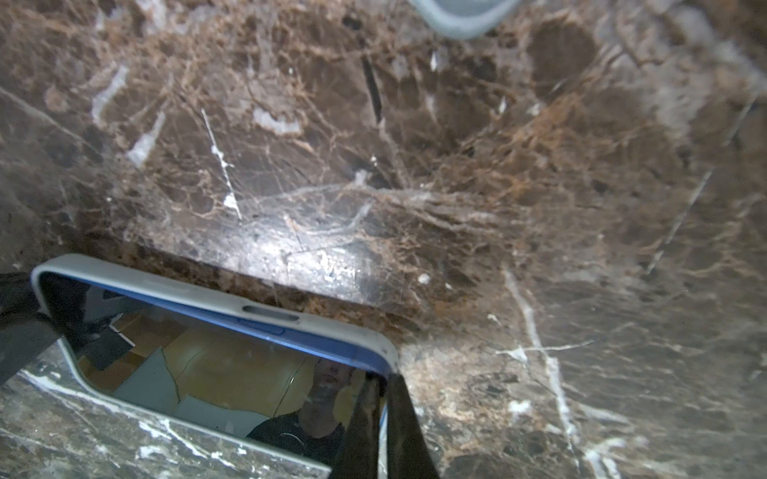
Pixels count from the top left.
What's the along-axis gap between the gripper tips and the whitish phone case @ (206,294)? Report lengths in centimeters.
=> 2.4 cm.
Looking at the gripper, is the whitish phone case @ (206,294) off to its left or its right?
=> Left.
